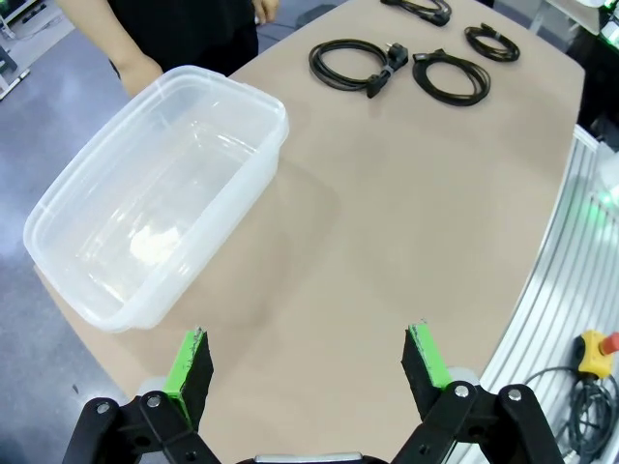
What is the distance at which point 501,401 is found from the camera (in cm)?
8.6

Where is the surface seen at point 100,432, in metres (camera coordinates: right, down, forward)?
(-0.057, 0.053, 0.073)

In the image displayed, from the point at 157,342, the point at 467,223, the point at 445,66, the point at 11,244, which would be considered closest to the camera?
the point at 157,342

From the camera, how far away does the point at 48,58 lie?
6.867 ft

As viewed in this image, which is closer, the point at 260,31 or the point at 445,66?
the point at 445,66

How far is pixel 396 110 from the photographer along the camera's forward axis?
1.818ft

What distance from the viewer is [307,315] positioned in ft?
1.367

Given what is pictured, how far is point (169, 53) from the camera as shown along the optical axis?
642 mm

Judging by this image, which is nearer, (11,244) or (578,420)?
(578,420)

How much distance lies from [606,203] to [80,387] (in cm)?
196.8

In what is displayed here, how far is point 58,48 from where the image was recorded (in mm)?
2140

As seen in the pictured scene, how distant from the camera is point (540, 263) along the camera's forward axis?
0.603 metres

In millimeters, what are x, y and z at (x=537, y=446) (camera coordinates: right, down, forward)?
(60, 54, 65)

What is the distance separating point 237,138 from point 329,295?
261mm

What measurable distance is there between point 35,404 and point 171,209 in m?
1.516

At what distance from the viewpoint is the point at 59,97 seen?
1.866 meters

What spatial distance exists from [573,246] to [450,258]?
0.428 metres

